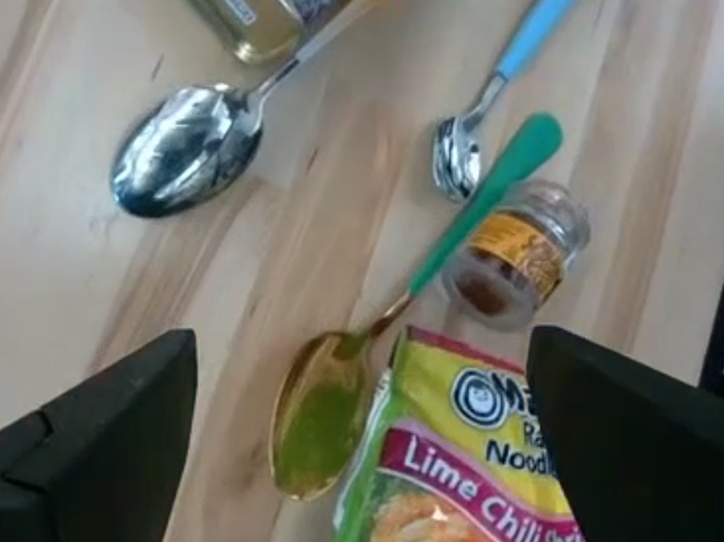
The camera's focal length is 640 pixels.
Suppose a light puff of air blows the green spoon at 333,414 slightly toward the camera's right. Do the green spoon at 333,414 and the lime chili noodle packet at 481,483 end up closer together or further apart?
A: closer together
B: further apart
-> A
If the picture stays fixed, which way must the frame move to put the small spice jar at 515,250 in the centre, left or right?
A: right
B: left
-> A
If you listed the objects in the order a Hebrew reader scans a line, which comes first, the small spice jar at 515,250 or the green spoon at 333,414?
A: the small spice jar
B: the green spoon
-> A
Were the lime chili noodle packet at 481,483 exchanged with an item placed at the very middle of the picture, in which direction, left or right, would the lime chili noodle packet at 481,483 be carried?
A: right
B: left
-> B
